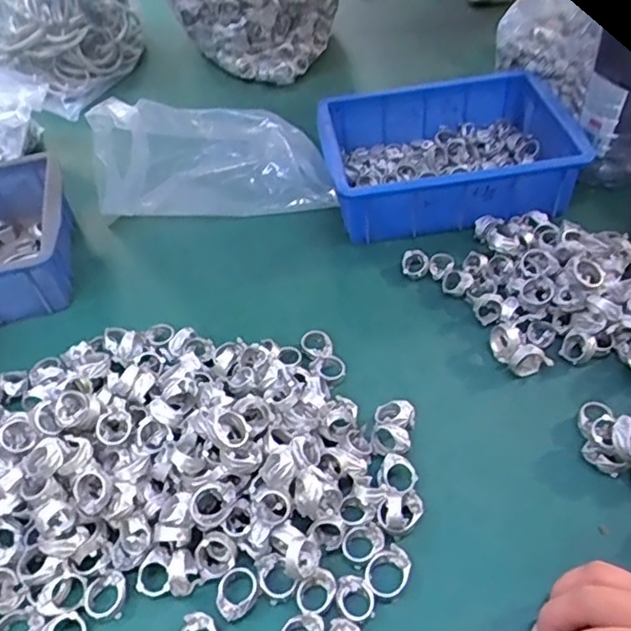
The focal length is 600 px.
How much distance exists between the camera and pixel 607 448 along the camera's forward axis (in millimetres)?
418

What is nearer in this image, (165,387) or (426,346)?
(165,387)

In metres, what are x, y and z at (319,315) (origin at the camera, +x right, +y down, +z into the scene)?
(0.003, 0.000, 0.544)

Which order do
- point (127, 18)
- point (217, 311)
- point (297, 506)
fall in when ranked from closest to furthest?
1. point (297, 506)
2. point (217, 311)
3. point (127, 18)

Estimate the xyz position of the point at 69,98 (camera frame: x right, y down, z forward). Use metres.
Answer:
(-0.335, -0.295, 0.817)

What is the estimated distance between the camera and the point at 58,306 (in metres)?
0.573

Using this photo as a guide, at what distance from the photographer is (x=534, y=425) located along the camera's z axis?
0.460 m

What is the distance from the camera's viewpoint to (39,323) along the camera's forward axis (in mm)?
576

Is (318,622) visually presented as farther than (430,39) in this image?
No

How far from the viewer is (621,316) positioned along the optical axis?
0.487m

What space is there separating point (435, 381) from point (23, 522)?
323 mm

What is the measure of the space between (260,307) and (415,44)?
1.821 ft

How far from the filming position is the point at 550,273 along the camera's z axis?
1.694ft

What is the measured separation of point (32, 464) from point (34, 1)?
0.682 meters

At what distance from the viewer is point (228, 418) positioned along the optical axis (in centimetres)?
42.0

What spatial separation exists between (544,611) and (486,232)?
0.344 m

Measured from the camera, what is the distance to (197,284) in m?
0.595

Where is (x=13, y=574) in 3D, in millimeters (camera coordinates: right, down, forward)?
(-197, 169, 391)

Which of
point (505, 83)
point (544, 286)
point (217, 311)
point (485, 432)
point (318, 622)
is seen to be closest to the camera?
point (318, 622)

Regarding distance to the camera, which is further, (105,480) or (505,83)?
(505,83)

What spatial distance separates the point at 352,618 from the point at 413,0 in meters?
0.850

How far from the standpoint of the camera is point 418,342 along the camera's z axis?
521 mm

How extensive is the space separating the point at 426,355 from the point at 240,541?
0.711 feet
